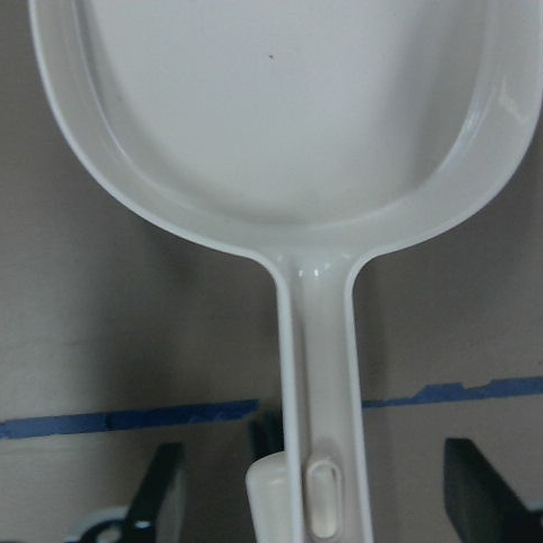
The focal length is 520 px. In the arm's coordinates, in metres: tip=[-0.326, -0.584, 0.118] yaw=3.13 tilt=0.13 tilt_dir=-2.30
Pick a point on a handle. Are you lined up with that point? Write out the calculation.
Handle: pixel (320, 375)
Where the gripper would land: (297, 424)
Error right in the image: about 0.011 m
Error up in the image: about 0.017 m
Image right, in the arm's axes = (cos(yaw), sin(yaw)) = (cos(3.13), sin(3.13)) = (-1.000, 0.012)
Image up, in the arm's axes = (-sin(yaw), cos(yaw)) = (-0.012, -1.000)
Move = error right * image right + error up * image up = 0.011 * (-1.000, 0.012) + 0.017 * (-0.012, -1.000) = (-0.011, -0.017) m
Target = tip + move = (-0.326, -0.584) + (-0.011, -0.017) = (-0.337, -0.601) m
Length of the move = sqrt((-0.011)^2 + (-0.017)^2) = 0.02025 m
Lined up (within 0.02 m)? 0.02025 >= 0.02, so no
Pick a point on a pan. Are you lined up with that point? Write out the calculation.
Pan: pixel (292, 113)
Where the gripper would land: (297, 424)
Error right in the image: about 0.009 m
Error up in the image: about 0.137 m
Image right, in the arm's axes = (cos(yaw), sin(yaw)) = (cos(3.13), sin(3.13)) = (-1.000, 0.012)
Image up, in the arm's axes = (-sin(yaw), cos(yaw)) = (-0.012, -1.000)
Move = error right * image right + error up * image up = 0.009 * (-1.000, 0.012) + 0.137 * (-0.012, -1.000) = (-0.011, -0.137) m
Target = tip + move = (-0.326, -0.584) + (-0.011, -0.137) = (-0.337, -0.721) m
Length of the move = sqrt((-0.011)^2 + (-0.137)^2) = 0.137 m
Lined up (within 0.02 m)? 0.137 >= 0.02, so no
